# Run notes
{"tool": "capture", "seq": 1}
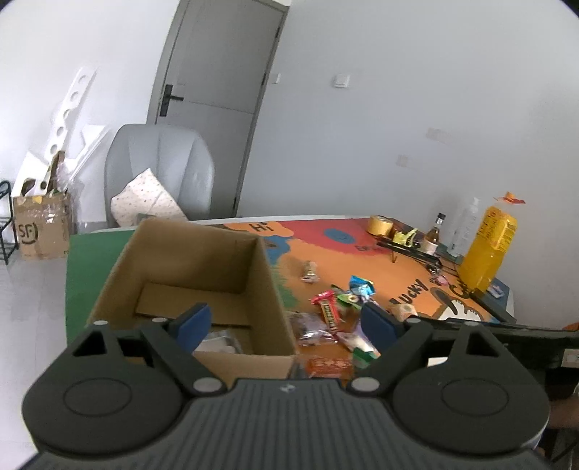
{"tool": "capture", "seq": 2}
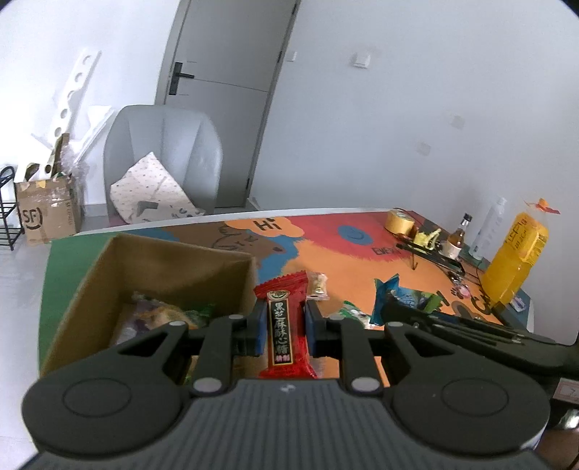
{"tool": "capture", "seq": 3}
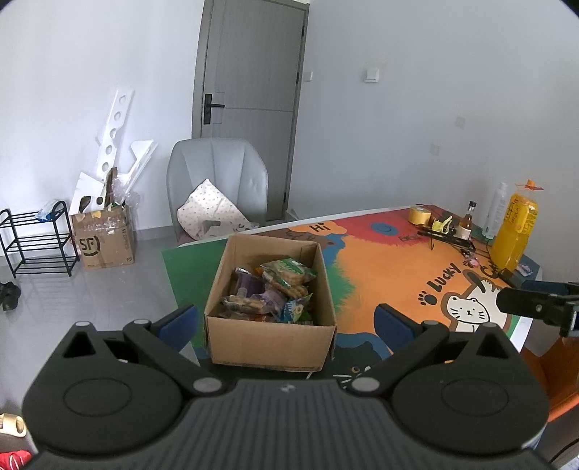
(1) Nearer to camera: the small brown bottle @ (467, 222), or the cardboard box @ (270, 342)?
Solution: The cardboard box
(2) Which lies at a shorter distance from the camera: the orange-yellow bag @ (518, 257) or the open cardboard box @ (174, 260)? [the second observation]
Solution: The open cardboard box
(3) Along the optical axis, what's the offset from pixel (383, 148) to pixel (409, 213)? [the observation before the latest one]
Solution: -20.3cm
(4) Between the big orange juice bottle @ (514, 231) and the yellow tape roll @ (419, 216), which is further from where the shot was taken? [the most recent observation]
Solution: The yellow tape roll
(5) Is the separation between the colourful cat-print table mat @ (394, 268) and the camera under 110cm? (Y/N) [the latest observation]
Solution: Y
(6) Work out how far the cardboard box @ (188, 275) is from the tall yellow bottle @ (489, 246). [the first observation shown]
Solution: 73.0cm
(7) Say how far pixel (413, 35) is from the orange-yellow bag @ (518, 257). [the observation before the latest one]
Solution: 112.5cm
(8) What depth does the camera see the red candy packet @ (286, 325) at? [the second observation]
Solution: 13.4cm
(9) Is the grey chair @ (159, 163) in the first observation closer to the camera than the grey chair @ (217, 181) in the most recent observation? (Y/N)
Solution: Y
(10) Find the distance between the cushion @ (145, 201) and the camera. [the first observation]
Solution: 93.9cm
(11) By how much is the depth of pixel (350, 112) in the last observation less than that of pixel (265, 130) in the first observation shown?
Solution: 36.8cm
